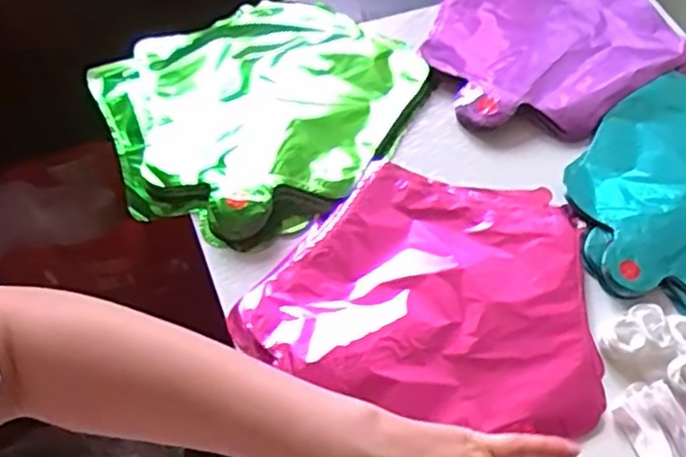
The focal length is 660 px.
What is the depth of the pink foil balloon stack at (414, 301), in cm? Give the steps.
Edges: (226, 321), (604, 387)
True size ≈ 26.7 cm
Size in the image = √((604 − 226)² + (387 − 321)²) = 384 px
Depth = focal length × true size ÷ size in the image = 660 × 26.7 ÷ 384 = 45.9 cm
